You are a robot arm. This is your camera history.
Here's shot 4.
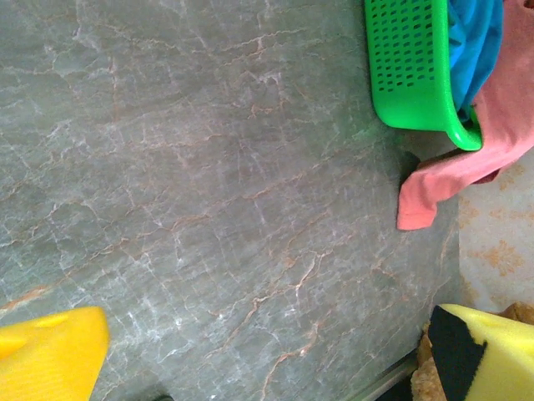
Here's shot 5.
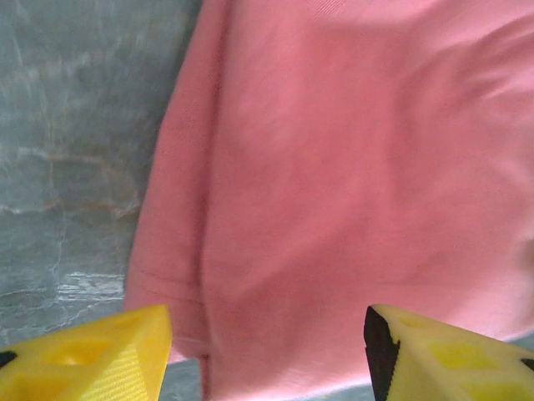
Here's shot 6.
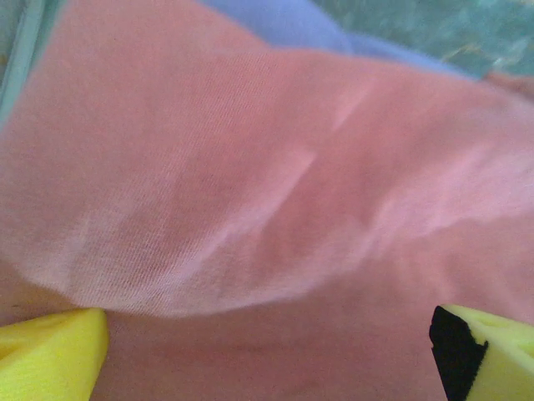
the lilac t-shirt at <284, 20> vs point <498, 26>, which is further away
point <498, 26>
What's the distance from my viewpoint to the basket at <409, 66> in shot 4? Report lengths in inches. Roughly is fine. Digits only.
12
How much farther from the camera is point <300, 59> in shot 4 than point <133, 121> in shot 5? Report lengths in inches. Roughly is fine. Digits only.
7
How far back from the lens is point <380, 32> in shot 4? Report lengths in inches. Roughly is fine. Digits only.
13
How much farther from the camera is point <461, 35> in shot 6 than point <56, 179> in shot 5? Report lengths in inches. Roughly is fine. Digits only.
5
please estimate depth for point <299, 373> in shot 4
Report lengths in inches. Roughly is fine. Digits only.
12
